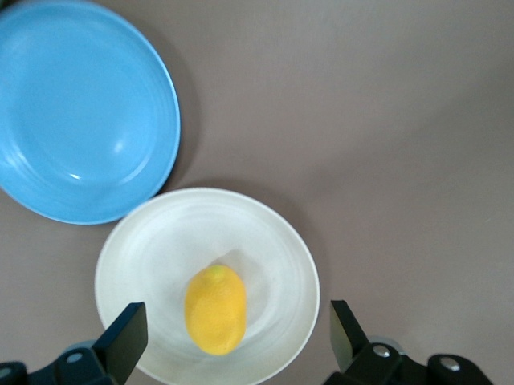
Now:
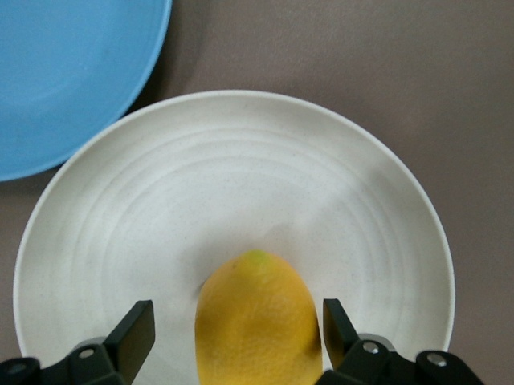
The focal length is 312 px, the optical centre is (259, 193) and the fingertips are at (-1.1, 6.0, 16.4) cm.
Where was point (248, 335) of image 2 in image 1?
[209, 306]
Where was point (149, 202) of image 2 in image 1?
[164, 234]
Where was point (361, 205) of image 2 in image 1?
[278, 242]
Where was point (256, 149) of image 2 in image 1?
[221, 210]
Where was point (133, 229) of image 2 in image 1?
[155, 248]
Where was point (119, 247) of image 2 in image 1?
[147, 256]
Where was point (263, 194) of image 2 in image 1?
[225, 233]
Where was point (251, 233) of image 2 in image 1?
[218, 253]
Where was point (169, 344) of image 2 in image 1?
[172, 309]
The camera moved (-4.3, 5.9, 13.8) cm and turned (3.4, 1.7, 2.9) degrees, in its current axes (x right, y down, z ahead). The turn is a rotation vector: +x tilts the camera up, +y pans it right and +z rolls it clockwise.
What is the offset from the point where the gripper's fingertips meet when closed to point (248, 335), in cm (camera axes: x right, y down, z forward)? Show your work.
Match in image 1: (209, 306)
Lens distortion: small
Corrected for the turn = (209, 306) rotated by (-3.4, -1.7, -2.9) degrees = (205, 331)
Parallax in x = 205 − 248 = -43 px
Pixels from centre = 205 − 259 = -54 px
Depth = (focal length × move right − pixels from centre × move ahead) ÷ parallax = (312 × (-4.3) − (-54) × 13.8) ÷ (-43) = (-1341.6 − (-745.2)) ÷ (-43) = -596.4 ÷ (-43) = 13.9 cm
Right of the camera = (x − centre x) × depth ÷ focal length = (248 − 259) × 13.9 ÷ 312 = -0.5 cm
Down from the camera = (y − centre y) × depth ÷ focal length = (335 − 193) × 13.9 ÷ 312 = 6.3 cm
From the fingertips = (right, down, depth) − fingertips = (-0.5, 6.3, 13.9) − (-1.1, 6.0, 16.4) = (0.6, 0.3, -2.5) cm
Would closing now pinch that exact spot? maybe
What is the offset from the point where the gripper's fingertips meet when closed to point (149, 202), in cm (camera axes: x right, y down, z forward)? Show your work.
Match in image 1: (164, 234)
Lens distortion: small
Corrected for the turn = (164, 234) rotated by (-3.4, -1.7, -2.9) degrees = (155, 259)
Parallax in y = 259 − 202 = 57 px
Pixels from centre = 259 − 193 = 66 px
Depth = (focal length × move down − pixels from centre × move ahead) ÷ parallax = (312 × 5.9 − 66 × 13.8) ÷ 57 = (1840.8 − 910.8) ÷ 57 = 930 ÷ 57 = 16.3 cm
Right of the camera = (x − centre x) × depth ÷ focal length = (149 − 259) × 16.3 ÷ 312 = -5.7 cm
Down from the camera = (y − centre y) × depth ÷ focal length = (202 − 193) × 16.3 ÷ 312 = 0.5 cm
From the fingertips = (right, down, depth) − fingertips = (-5.7, 0.5, 16.3) − (-1.1, 6.0, 16.4) = (-4.6, -5.5, -0.1) cm
Would closing now pinch that exact spot? no
